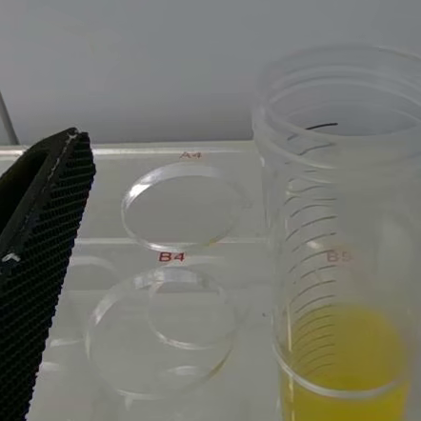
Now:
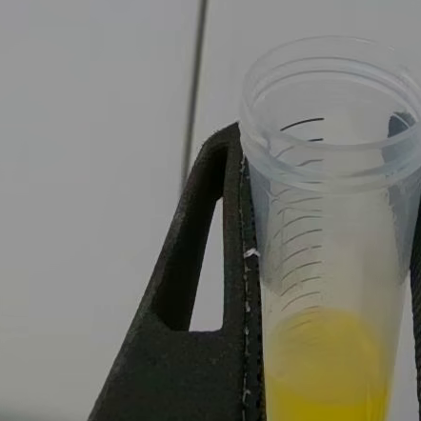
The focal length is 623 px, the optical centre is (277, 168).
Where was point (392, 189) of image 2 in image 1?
moved
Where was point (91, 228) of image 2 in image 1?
out of view
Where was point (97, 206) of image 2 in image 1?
out of view
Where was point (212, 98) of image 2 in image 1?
out of view
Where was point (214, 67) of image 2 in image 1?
out of view
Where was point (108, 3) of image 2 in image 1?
out of view
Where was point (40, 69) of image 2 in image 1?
out of view
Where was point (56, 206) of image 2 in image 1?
out of view
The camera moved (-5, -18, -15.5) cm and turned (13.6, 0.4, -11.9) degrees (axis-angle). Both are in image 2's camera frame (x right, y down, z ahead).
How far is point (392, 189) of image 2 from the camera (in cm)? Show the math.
In image 1: it moved, so can't triangulate
Depth by eye: about 10.1 cm
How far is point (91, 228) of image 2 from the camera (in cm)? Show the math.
In image 1: out of view, so can't triangulate
Depth by eye: about 37.8 cm
